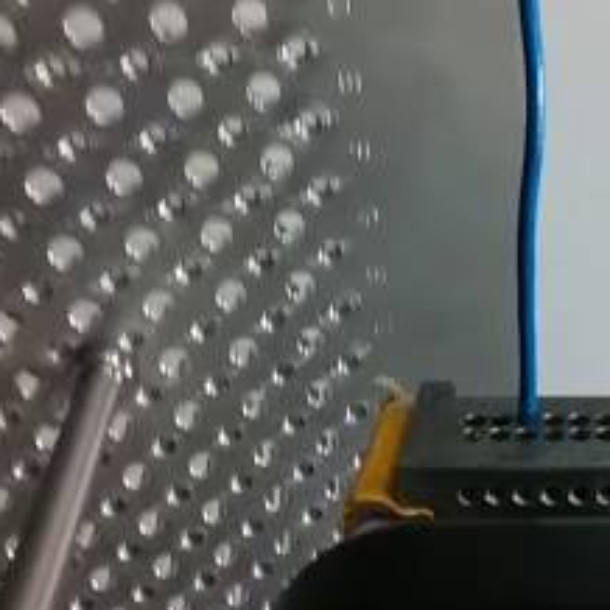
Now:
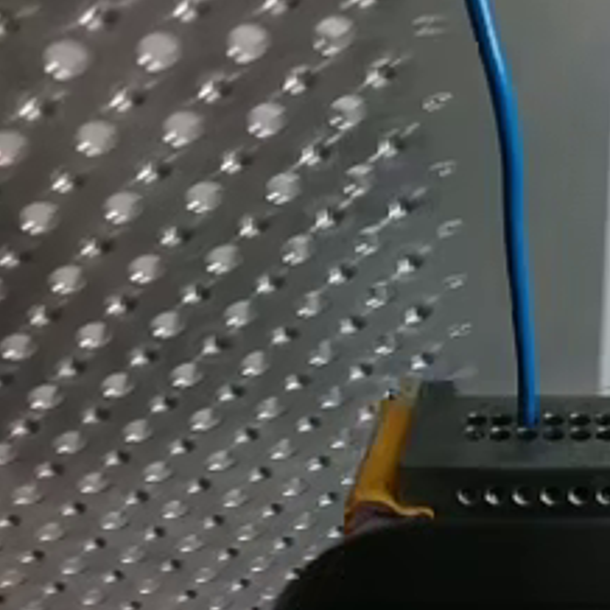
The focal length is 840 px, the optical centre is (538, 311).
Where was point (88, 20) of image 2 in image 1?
[193, 590]
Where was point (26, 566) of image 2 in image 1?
out of view
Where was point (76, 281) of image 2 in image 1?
out of view
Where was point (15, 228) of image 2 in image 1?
out of view
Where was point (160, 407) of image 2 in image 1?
out of view
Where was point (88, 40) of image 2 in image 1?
[192, 600]
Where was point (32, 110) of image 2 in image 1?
out of view
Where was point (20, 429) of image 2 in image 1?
out of view
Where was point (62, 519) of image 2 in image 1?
out of view
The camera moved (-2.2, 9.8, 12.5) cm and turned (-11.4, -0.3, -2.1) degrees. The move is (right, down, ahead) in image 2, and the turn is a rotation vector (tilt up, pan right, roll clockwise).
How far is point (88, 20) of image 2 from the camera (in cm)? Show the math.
Same point in image 1: (193, 590)
Lens distortion: small
With the camera's turn undone = (193, 590) rotated by (11.4, 0.3, 2.1) degrees = (206, 401)
Disparity in y = 401 - 20 = 381 px
Pixels from centre = 401 - 311 = 90 px
Depth = (focal length · move down - pixels from centre · move ahead) / disparity = (840 · 9.8 - 90 · 12.5) / 381 = (8232 - 1125) / 381 = 7107 / 381 = 18.7 cm
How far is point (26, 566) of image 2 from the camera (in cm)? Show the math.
Same point in image 1: out of view, so can't triangulate
Depth by eye ≈ 29.2 cm
